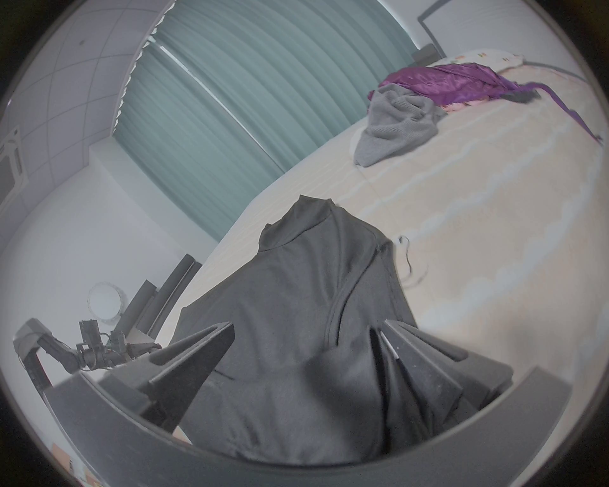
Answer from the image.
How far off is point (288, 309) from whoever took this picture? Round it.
About 17 centimeters.

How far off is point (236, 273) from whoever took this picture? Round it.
About 36 centimeters.

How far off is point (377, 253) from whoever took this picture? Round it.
About 14 centimeters.

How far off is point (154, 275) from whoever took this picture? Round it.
About 166 centimeters.

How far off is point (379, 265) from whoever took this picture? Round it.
About 14 centimeters.

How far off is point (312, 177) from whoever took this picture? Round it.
About 53 centimeters.

